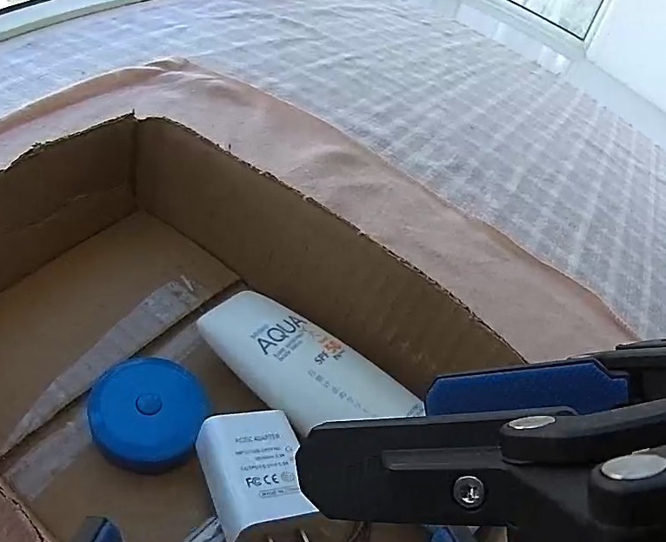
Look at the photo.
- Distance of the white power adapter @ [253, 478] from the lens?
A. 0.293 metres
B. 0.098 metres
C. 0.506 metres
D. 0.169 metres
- D
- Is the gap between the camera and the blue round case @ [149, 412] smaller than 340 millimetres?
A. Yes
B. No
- A
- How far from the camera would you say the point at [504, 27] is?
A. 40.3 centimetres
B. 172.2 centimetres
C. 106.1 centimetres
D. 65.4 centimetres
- C
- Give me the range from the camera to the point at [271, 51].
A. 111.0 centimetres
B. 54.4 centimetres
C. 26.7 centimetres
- B
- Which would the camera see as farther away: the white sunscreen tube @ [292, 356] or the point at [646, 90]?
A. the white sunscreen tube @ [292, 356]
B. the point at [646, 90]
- B
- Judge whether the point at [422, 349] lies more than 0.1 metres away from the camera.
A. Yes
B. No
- A
